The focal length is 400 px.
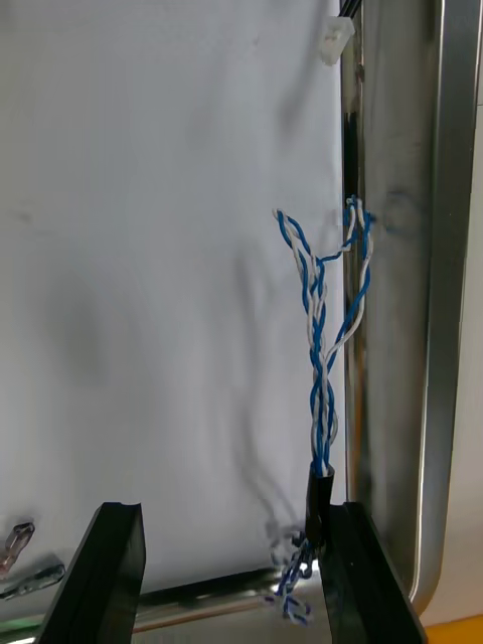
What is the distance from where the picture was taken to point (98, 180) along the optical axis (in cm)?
11.6

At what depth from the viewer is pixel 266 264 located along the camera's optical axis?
13.1cm

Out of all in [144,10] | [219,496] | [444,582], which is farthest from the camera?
[444,582]

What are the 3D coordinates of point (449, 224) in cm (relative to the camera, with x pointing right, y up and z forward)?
(5.8, 2.6, 10.6)

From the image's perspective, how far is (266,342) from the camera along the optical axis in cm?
14.0

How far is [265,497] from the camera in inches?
6.31

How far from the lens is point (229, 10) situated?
10.8 centimetres

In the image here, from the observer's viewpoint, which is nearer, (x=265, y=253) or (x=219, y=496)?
(x=265, y=253)

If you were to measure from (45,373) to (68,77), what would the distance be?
0.292 feet

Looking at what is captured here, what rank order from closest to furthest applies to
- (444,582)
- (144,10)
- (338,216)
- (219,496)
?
(144,10), (338,216), (219,496), (444,582)

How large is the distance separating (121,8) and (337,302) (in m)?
0.11

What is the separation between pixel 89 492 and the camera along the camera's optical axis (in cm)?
14.8

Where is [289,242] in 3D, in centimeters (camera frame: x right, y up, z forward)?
(1.8, 2.6, 13.0)

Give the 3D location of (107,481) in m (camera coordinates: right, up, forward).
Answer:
(-0.047, -0.060, 0.147)

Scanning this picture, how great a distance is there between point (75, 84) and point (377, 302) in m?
0.11

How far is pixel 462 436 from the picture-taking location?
0.557 feet

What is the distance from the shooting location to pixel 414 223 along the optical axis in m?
0.11

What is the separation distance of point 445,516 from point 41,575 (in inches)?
6.06

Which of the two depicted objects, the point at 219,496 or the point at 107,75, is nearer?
the point at 107,75

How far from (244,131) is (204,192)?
2.1 centimetres

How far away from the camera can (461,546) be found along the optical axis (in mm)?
190

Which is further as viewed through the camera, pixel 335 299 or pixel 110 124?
pixel 335 299
